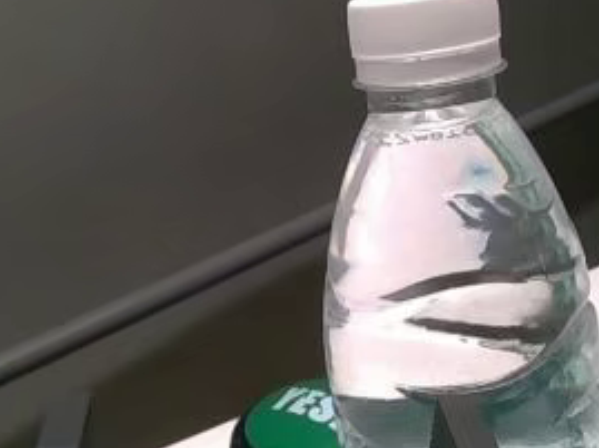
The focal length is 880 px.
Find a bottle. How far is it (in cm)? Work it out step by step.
Location: (459, 284)
Opposite edges: (326, 326), (588, 304)
Size in the image = √((588 − 326)² + (326 − 304)²) = 263 px
Real size ≈ 5.6 cm
Distance = focal length × real size ÷ size in the image = 880 × 5.6 ÷ 263 = 18.7 cm
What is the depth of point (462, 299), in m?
0.175
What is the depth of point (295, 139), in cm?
102.6
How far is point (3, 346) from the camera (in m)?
0.894
